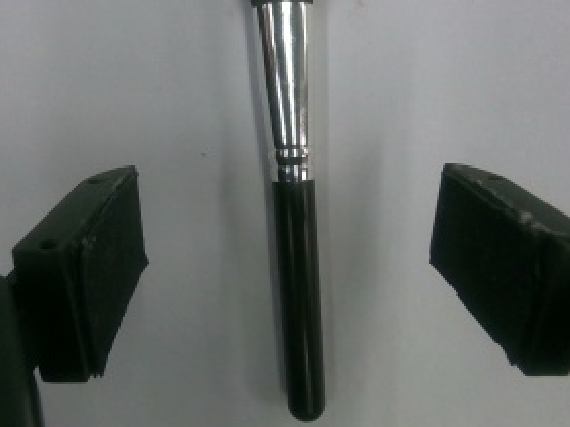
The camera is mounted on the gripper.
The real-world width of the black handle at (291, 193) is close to 0.011 m.
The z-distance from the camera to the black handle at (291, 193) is 0.122 m.
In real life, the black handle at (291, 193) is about 0.072 m long.
